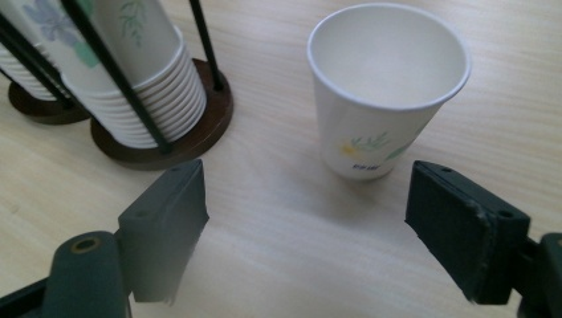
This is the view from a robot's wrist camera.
point column 426, row 23 depth (from camera) (cm) = 14
est. distance point column 196, row 266 to point column 426, row 23 (cm) = 18
point column 427, row 93 ↔ point column 449, row 220 distance (cm) = 10
nearest pick (point column 196, row 266, point column 449, row 220) = point column 449, row 220
point column 427, row 93 z distance from camera (cm) = 16
depth at point column 98, row 227 (cm) = 18
